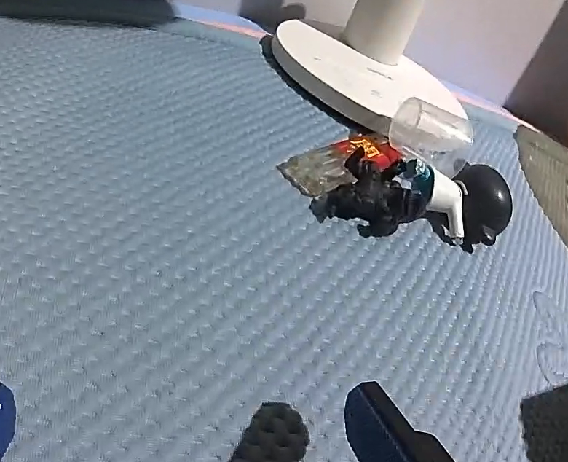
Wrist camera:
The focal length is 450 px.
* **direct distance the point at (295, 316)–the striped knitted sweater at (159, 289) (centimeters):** can't see any striped knitted sweater
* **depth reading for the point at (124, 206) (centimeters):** 15.9
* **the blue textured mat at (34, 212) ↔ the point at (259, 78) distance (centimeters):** 16.9
